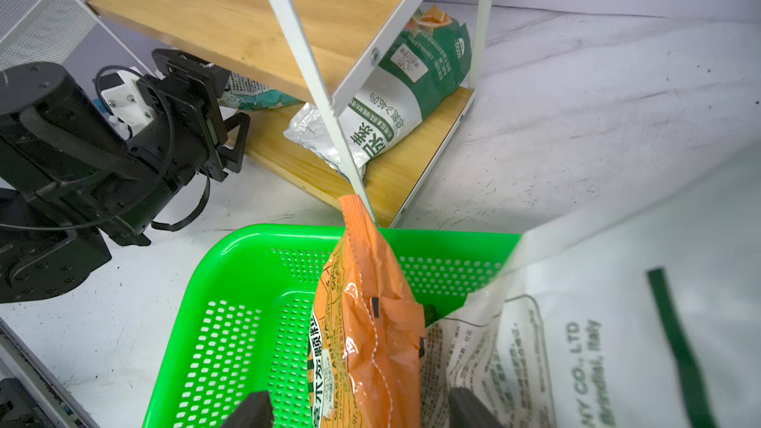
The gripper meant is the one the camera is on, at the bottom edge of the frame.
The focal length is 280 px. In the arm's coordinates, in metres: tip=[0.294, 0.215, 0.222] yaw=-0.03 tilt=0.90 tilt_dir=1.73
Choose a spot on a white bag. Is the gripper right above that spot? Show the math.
White bag: at (609, 369)
Going straight down, the gripper lands at: (376, 398)
Error right in the picture ≈ 0.064 m
Error up in the picture ≈ 0.010 m
Picture right, in the arm's axes = (cos(yaw), sin(yaw)) = (cos(-0.03), sin(-0.03)) = (1.000, -0.030)
Picture up, in the arm's axes = (-sin(yaw), cos(yaw)) = (0.030, 1.000)
Move = error right · picture right + error up · picture up = 0.064 · (1.000, -0.030) + 0.010 · (0.030, 1.000) = (0.064, 0.008) m
Target = tip + move = (0.294, 0.215) + (0.064, 0.008) = (0.358, 0.223) m
Distance to move = √(0.064² + 0.008²) = 0.064 m
Lined up (within 0.02 m)? 0.064 ≥ 0.02, so no
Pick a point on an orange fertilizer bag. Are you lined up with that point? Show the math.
Orange fertilizer bag: at (367, 338)
Going straight down, the gripper lands at: (376, 398)
Error right in the picture ≈ -0.004 m
Error up in the picture ≈ 0.025 m
Picture right, in the arm's axes = (cos(yaw), sin(yaw)) = (cos(-0.03), sin(-0.03)) = (1.000, -0.030)
Picture up, in the arm's axes = (-sin(yaw), cos(yaw)) = (0.030, 1.000)
Move = error right · picture right + error up · picture up = -0.004 · (1.000, -0.030) + 0.025 · (0.030, 1.000) = (-0.003, 0.025) m
Target = tip + move = (0.294, 0.215) + (-0.003, 0.025) = (0.291, 0.240) m
Distance to move = √((-0.003)² + 0.025²) = 0.025 m
Lined up (within 0.02 m)? 0.025 ≥ 0.02, so no
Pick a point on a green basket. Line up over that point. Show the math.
Green basket: at (228, 347)
Going straight down, the gripper lands at: (376, 398)
Error right in the picture ≈ -0.167 m
Error up in the picture ≈ 0.034 m
Picture right, in the arm's axes = (cos(yaw), sin(yaw)) = (cos(-0.03), sin(-0.03)) = (1.000, -0.030)
Picture up, in the arm's axes = (-sin(yaw), cos(yaw)) = (0.030, 1.000)
Move = error right · picture right + error up · picture up = -0.167 · (1.000, -0.030) + 0.034 · (0.030, 1.000) = (-0.166, 0.039) m
Target = tip + move = (0.294, 0.215) + (-0.166, 0.039) = (0.128, 0.254) m
Distance to move = √((-0.166)² + 0.039²) = 0.171 m
Already lined up (within 0.02 m)? 0.171 ≥ 0.02, so no
